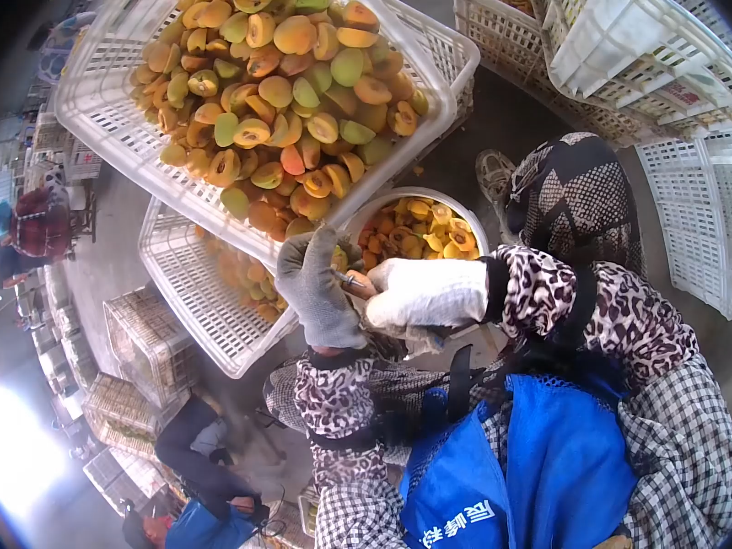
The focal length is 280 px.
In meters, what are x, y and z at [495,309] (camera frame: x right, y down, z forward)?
(0.114, 0.030, 0.228)

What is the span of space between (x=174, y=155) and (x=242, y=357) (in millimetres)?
559

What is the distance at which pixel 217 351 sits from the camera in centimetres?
66.0

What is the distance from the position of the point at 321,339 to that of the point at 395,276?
0.098m

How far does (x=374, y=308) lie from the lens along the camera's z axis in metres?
0.256

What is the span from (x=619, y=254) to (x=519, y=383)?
0.159 metres

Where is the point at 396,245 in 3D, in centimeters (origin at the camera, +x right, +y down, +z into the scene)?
(5.8, -5.5, 52.8)

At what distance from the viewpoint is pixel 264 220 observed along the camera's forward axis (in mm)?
417

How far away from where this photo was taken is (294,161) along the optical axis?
0.366 metres

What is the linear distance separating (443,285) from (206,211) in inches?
13.05

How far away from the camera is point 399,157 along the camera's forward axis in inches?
13.90

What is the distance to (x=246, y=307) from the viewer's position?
85.5 cm

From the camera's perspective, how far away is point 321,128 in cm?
32.4

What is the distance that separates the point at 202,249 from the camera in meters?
0.873

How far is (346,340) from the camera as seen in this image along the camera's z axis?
0.907ft

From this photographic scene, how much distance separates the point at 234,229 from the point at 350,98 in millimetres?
242

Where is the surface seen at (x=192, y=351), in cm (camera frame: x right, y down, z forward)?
(-79.0, 34.2, 106.4)
